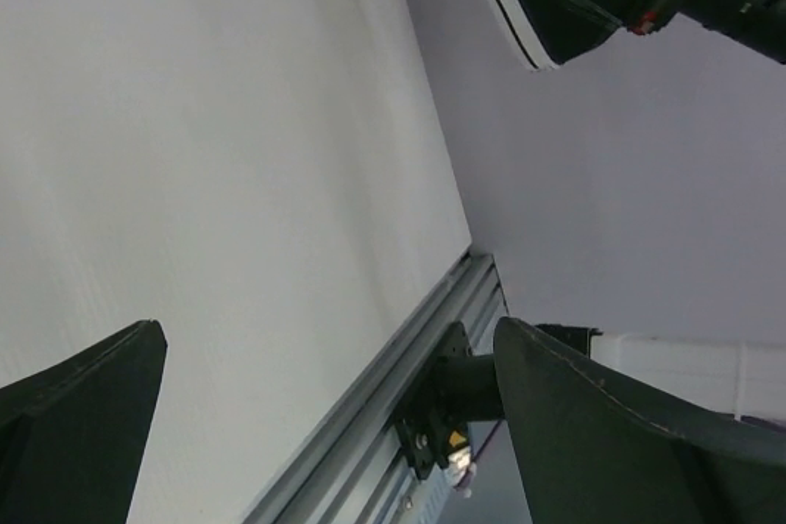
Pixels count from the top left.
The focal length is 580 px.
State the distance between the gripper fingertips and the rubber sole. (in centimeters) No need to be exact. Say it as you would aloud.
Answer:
forty-four centimetres
